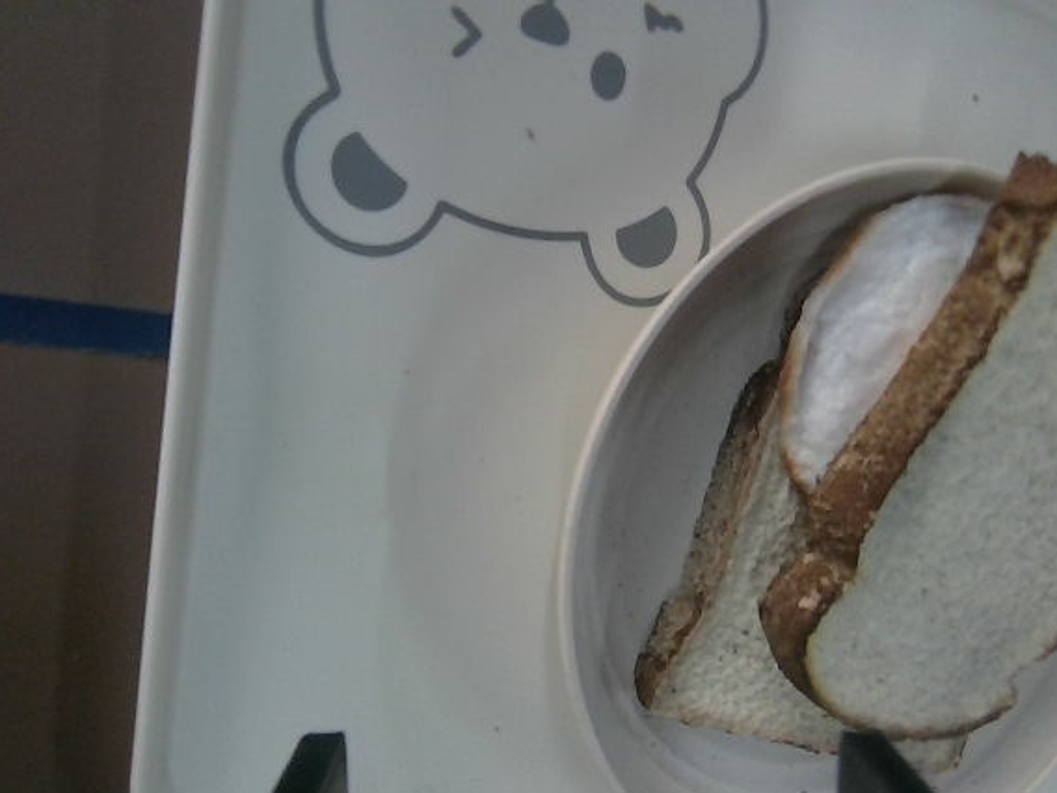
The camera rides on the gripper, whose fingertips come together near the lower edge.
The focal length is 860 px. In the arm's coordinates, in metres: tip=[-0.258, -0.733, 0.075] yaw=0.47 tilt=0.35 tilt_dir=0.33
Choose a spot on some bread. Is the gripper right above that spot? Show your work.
Bread: at (953, 553)
Going straight down, the gripper lands at: (480, 637)
Offset right in the picture ≈ 0.108 m
Offset up in the picture ≈ 0.021 m
Picture right, in the arm's axes = (cos(yaw), sin(yaw)) = (cos(0.47), sin(0.47)) = (0.892, 0.453)
Picture up, in the arm's axes = (-sin(yaw), cos(yaw)) = (-0.453, 0.892)
Move = offset right * picture right + offset up * picture up = 0.108 * (0.892, 0.453) + 0.021 * (-0.453, 0.892) = (0.087, 0.068) m
Goal = tip + move = (-0.258, -0.733) + (0.087, 0.068) = (-0.171, -0.665) m
Distance to move = sqrt(0.087^2 + 0.068^2) = 0.110 m
Lined up (within 0.02 m)? 0.110 >= 0.02, so no
